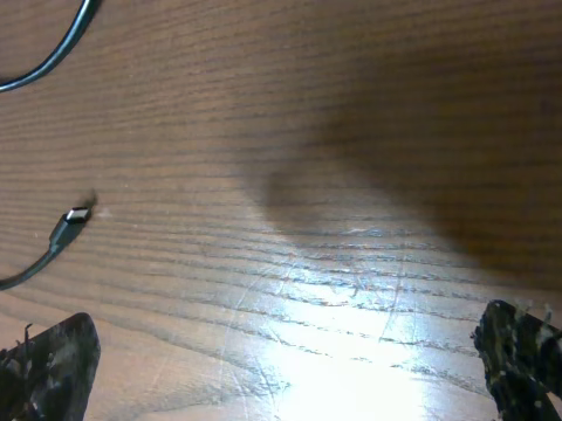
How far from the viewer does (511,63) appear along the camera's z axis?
0.110m

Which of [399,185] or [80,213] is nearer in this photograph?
[399,185]

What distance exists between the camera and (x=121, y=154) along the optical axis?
16.7cm

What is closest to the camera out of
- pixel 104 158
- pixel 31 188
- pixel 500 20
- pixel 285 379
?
pixel 500 20

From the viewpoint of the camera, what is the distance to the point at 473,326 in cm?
12.2

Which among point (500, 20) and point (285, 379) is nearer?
point (500, 20)

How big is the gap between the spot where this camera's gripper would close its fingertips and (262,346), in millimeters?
61

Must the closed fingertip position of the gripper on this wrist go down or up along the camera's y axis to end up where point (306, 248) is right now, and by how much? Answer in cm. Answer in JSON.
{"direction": "up", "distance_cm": 2.0}

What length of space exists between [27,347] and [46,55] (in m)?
0.157

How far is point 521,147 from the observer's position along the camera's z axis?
11.2 cm

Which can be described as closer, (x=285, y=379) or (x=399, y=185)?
(x=399, y=185)

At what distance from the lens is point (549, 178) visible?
110 mm

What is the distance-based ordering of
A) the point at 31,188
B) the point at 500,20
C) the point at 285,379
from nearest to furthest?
the point at 500,20, the point at 285,379, the point at 31,188

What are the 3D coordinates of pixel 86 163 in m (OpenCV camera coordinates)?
(-0.091, -0.022, 0.175)

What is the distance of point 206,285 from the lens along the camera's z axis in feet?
0.520

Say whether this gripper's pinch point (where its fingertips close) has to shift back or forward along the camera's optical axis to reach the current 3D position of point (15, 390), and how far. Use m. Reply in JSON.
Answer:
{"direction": "back", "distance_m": 0.029}

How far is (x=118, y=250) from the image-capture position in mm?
174

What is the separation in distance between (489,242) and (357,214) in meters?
0.042

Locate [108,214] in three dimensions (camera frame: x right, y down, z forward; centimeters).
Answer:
(-8.0, 0.2, 17.4)

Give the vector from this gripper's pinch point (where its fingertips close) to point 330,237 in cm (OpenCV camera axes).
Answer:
(1.9, -2.5, 4.1)

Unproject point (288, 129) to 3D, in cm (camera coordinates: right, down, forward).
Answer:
(0.3, -2.9, 13.7)

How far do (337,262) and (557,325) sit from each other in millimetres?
68

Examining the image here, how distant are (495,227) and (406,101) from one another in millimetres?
48

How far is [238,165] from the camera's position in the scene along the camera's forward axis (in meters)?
0.146

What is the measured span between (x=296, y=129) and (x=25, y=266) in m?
0.167

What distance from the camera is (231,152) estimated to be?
14.7 centimetres

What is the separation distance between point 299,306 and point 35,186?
14.7cm
